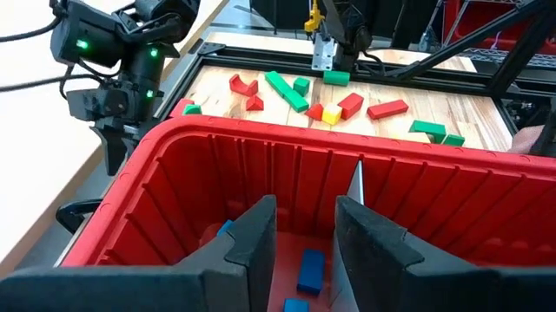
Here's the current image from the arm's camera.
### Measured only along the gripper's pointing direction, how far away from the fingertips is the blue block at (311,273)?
roughly 19.5 cm

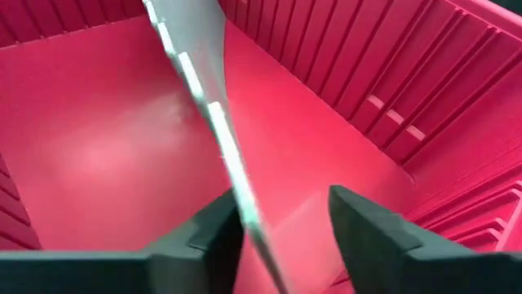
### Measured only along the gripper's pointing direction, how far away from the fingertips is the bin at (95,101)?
roughly 23.7 cm

